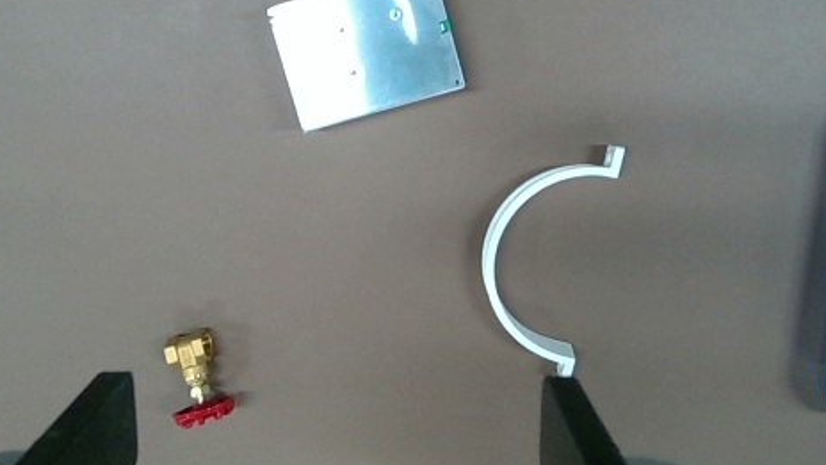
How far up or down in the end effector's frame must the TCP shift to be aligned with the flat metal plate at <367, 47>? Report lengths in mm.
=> The up/down offset of the flat metal plate at <367, 47> from the tool axis, in the gripper frame, is 110 millimetres up.
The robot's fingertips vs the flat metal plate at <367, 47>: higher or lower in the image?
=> In the image, the robot's fingertips appear lower than the flat metal plate at <367, 47>.
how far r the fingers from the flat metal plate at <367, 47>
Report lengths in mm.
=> The fingertips are 389 millimetres from the flat metal plate at <367, 47>.
